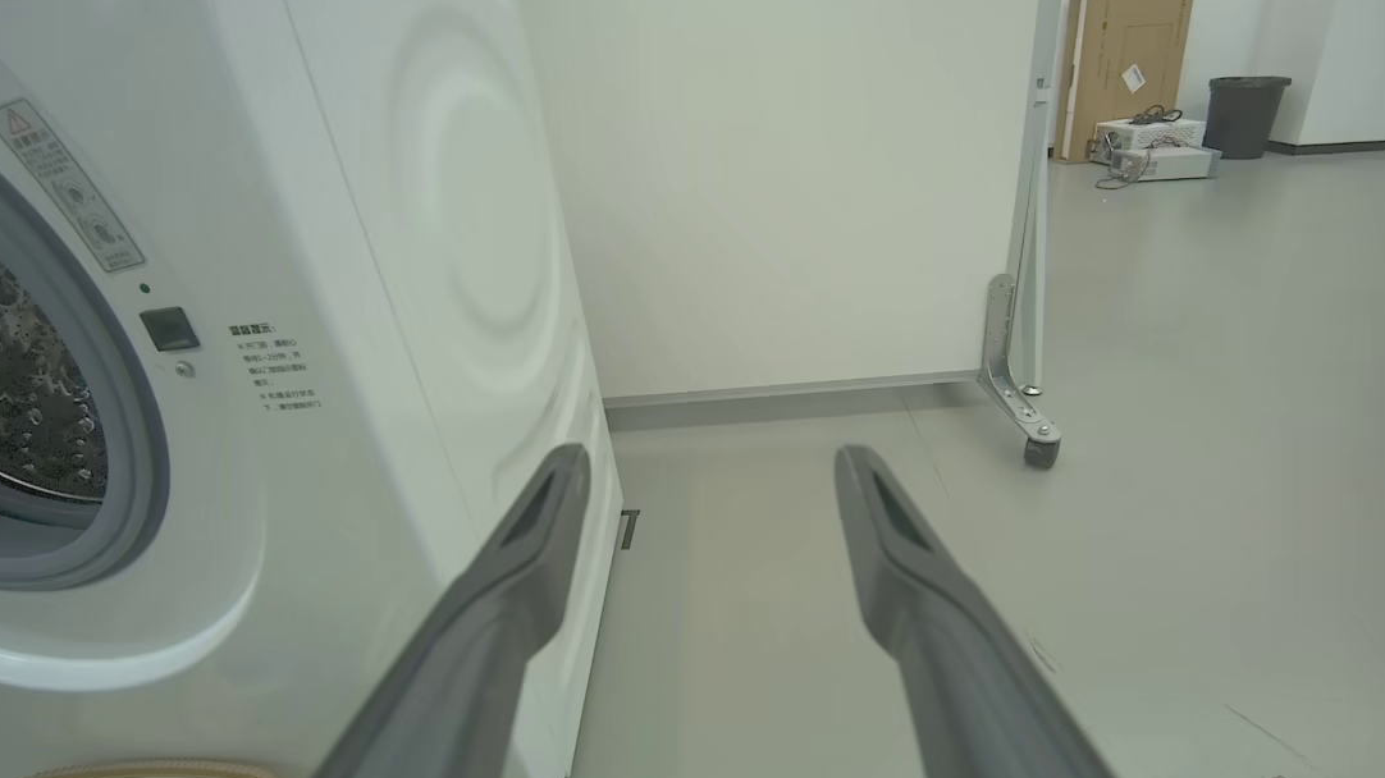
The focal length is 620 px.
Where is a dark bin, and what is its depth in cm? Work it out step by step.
Position in the image: (1244, 113)
Edge pixels: (1208, 112), (1274, 119)
Span in the image = √((1274 - 1208)² + (119 - 112)²) = 66 px
True span ≈ 27.9 cm
Distance from the camera = focal length · true span / span in the image = 620 · 27.9 / 66 = 262.1 cm
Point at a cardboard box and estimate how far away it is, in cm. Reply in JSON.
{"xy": [1128, 54], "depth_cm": 272.3}
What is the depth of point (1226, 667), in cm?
56.5
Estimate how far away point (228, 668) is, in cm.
40.9
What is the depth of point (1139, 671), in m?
0.579
